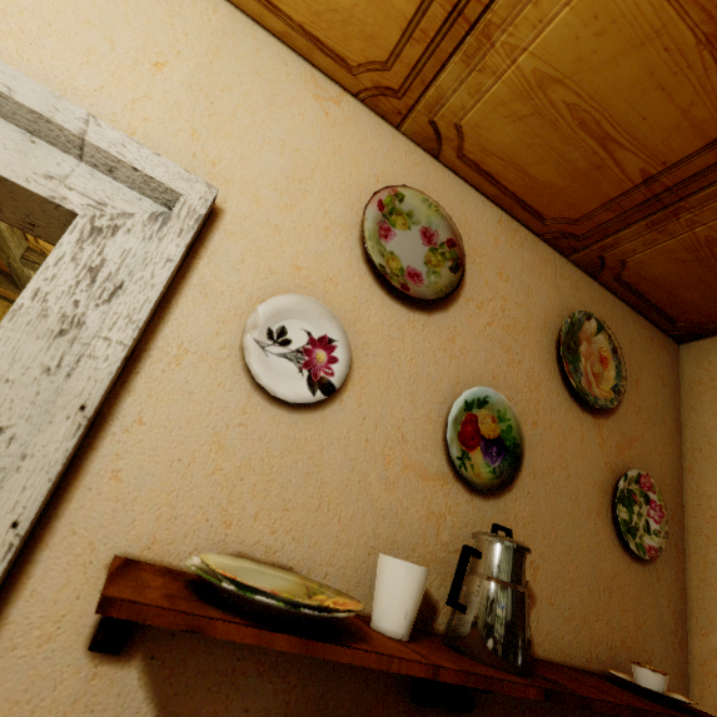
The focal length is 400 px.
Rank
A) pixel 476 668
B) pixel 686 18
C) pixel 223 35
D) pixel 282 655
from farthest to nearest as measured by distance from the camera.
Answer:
pixel 223 35 > pixel 686 18 > pixel 282 655 > pixel 476 668

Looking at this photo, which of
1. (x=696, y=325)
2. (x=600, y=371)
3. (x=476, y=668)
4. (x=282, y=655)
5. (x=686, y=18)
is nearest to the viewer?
(x=476, y=668)

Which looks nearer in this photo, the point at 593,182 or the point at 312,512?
the point at 312,512

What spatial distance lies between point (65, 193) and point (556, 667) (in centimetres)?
161

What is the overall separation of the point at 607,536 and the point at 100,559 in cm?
147

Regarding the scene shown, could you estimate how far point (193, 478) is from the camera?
31.5 inches

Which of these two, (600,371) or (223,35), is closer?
(223,35)

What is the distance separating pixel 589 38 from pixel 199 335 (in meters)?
1.17

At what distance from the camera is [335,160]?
1.19 m

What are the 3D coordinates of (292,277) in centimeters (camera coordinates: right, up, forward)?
(-17, 21, 102)

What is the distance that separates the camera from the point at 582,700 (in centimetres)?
77

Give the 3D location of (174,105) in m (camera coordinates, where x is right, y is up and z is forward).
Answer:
(-0.45, 0.62, 0.99)

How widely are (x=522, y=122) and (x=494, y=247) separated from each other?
14.9 inches

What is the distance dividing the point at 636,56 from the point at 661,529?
4.84 ft

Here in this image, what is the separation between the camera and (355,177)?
3.97 ft

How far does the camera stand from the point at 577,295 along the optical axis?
1606 millimetres

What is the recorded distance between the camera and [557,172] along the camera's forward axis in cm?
133

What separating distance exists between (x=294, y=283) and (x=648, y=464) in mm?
1512

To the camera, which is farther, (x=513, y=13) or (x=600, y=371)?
(x=600, y=371)

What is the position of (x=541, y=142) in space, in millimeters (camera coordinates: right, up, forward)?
(556, 659, 1255)

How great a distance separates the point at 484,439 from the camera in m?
1.18

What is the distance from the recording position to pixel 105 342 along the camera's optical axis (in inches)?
28.9

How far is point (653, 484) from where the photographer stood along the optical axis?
1480mm
